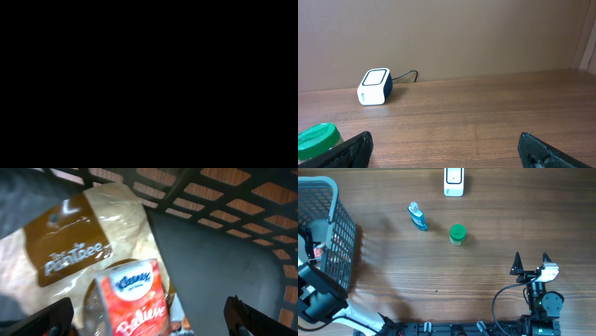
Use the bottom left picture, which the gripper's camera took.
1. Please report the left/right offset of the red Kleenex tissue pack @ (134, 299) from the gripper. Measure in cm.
left 1.0 centimetres
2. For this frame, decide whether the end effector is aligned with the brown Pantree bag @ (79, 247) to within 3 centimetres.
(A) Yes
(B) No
B
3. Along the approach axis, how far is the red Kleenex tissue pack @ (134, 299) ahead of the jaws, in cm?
1.9 centimetres
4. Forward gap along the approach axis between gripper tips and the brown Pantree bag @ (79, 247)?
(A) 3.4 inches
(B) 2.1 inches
B
